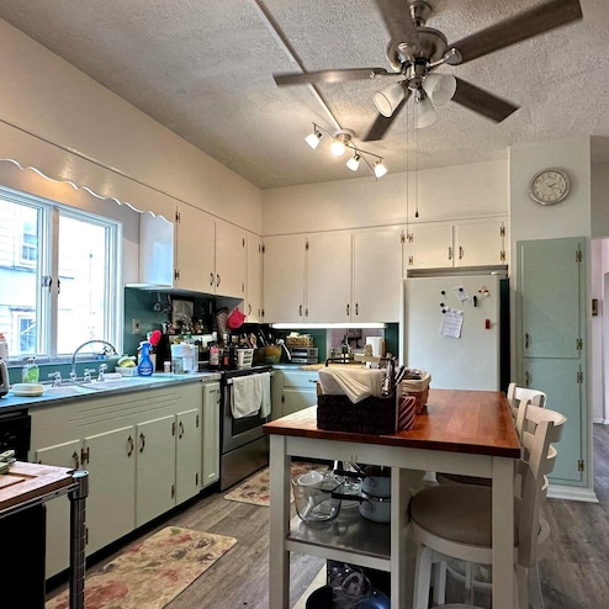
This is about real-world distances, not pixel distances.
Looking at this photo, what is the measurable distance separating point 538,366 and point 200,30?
3239mm

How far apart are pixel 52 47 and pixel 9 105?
1.47 ft

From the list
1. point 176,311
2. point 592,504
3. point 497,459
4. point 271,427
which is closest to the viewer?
point 497,459

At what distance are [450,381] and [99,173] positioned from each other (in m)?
2.90

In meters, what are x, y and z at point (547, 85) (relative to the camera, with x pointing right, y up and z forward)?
(1.51, 1.34, 2.58)

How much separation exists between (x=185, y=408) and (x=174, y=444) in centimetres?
25

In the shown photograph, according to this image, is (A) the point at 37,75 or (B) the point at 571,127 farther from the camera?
(B) the point at 571,127

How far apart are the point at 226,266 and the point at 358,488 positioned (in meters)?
2.78

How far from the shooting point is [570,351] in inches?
126

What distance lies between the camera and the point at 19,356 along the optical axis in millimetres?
2687

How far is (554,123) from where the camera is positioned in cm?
307

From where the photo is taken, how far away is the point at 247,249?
14.4 feet

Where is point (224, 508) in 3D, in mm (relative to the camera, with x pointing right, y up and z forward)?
(-558, -1459, 2990)

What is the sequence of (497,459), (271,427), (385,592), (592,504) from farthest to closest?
(592,504) → (385,592) → (271,427) → (497,459)

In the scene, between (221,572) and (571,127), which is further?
(571,127)

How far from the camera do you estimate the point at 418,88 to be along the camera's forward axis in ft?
6.35

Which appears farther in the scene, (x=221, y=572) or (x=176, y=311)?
(x=176, y=311)

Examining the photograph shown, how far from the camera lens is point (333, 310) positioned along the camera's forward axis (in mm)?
4277

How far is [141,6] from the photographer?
6.98ft

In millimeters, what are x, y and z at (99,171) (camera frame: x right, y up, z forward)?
(-1268, 817, 2788)

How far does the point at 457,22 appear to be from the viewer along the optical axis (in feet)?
6.96

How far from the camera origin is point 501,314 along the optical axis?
3534 mm

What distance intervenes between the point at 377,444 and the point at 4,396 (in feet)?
6.15
